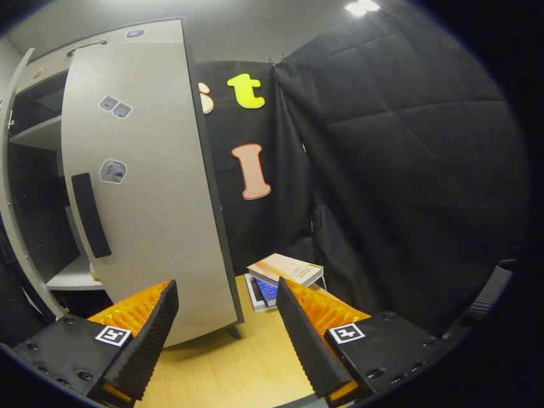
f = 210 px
<question>Depth estimate for pixel (x=299, y=218), please. Report lengths in cm. Just the number.</question>
<answer>115.1</answer>
<question>Depth estimate for the white shelf at pixel (x=73, y=279), please. Report lengths in cm. Just the number.</question>
<answer>27.2</answer>
<question>Depth estimate for the black handle at pixel (x=91, y=216), please. Report lengths in cm. Just the number.</question>
<answer>21.1</answer>
<question>Depth estimate for pixel (x=109, y=88), please. Report lengths in cm. Just the number.</question>
<answer>20.6</answer>
<question>Depth estimate for pixel (x=303, y=319), please. Report lengths in cm. Just the number.</question>
<answer>9.2</answer>
<question>Depth estimate for pixel (x=269, y=162), please. Report lengths in cm. Just the number.</question>
<answer>108.4</answer>
<question>Estimate depth: pixel (x=314, y=84). Report lengths in cm. Just the number.</question>
<answer>85.9</answer>
<question>Give the depth of pixel (x=344, y=67) relative to the camera. Report lengths in cm. Just the number.</question>
<answer>67.7</answer>
